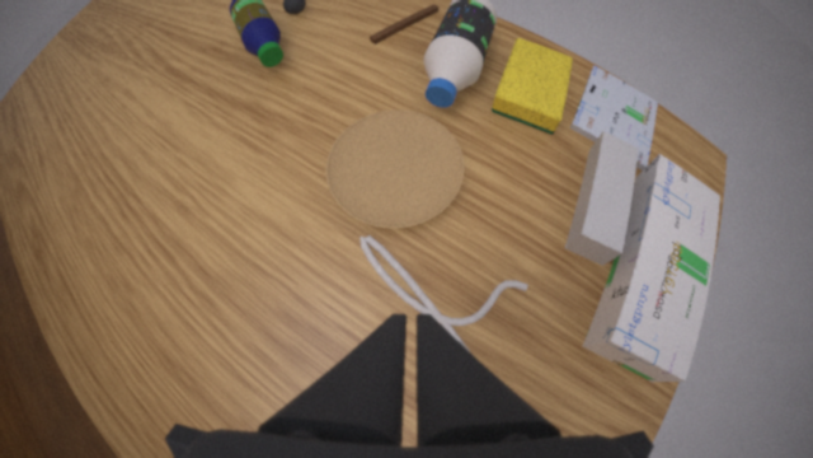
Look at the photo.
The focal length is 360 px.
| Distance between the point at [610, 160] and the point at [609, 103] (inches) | 4.7 |
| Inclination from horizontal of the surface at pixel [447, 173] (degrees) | 15 |
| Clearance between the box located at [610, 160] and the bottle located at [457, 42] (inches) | 5.6 |
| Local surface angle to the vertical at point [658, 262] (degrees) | 90 |
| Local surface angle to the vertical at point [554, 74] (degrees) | 90 |
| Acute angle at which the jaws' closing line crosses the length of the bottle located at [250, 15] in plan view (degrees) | 59 |
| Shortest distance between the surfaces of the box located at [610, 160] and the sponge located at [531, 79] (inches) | 1.7 |
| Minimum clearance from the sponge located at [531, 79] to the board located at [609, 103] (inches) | 0.7 |
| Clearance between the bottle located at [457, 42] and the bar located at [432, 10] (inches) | 1.5 |
